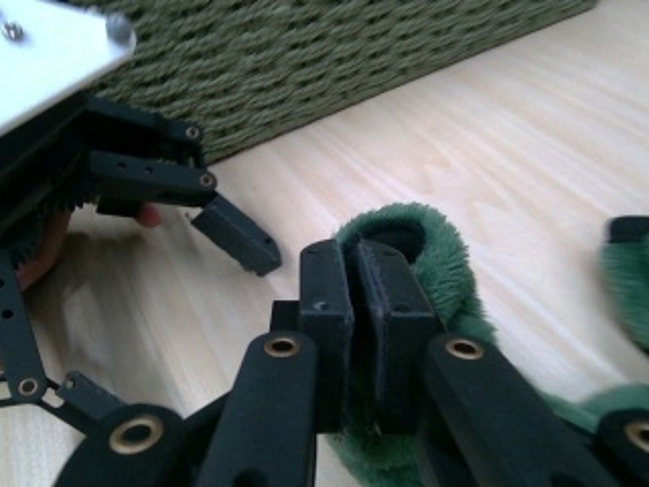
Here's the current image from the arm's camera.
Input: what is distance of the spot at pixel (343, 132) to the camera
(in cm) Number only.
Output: 27
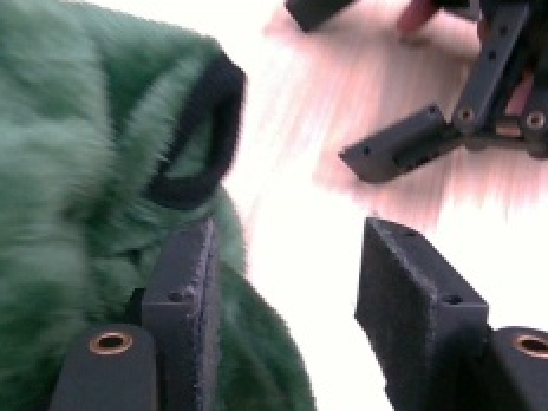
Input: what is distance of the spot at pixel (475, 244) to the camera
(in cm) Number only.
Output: 21
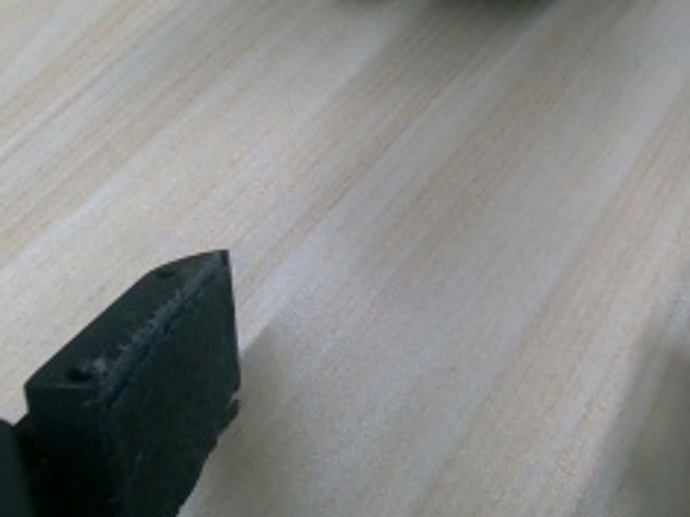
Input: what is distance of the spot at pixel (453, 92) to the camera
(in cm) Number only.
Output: 13
